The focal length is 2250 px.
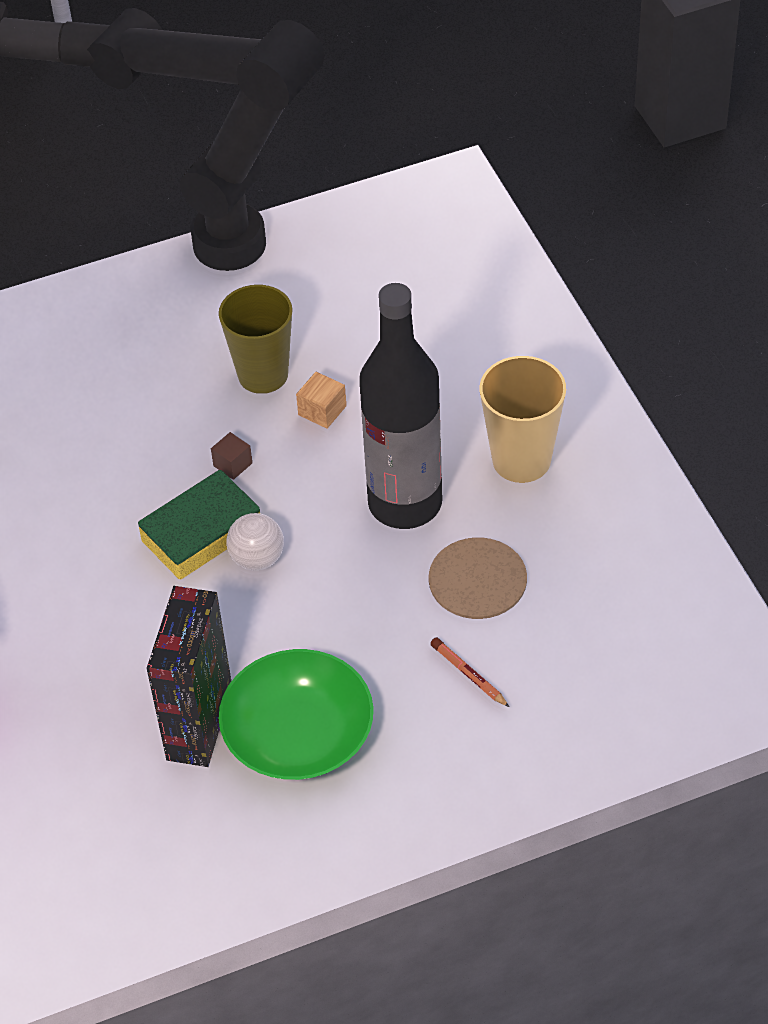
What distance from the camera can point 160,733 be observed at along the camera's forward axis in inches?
81.50

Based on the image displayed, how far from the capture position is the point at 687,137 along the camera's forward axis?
11.437 feet

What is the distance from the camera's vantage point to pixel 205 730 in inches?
81.38

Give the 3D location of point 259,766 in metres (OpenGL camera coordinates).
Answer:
(-0.115, -0.235, -2.079)

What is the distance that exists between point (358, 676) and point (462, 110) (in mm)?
1648

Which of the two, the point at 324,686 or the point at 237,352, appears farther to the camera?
the point at 237,352

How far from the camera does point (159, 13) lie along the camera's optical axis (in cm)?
373.3

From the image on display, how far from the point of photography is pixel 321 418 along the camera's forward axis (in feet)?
7.683

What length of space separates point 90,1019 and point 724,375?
174.9 centimetres

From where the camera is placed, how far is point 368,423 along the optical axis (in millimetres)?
2161

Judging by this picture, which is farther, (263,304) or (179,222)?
(179,222)

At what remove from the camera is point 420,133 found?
3530 mm

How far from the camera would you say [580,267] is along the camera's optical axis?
3.337m

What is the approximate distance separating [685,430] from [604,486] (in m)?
0.873

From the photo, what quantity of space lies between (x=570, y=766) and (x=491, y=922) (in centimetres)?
29.0

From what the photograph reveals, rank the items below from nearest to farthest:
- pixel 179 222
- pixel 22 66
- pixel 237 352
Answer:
pixel 237 352, pixel 179 222, pixel 22 66

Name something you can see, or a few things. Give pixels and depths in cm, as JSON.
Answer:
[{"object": "sponge", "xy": [195, 523], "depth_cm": 224.1}, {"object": "ball", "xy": [255, 541], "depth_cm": 219.9}]

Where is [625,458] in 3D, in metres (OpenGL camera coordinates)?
(0.248, 0.055, -2.312)
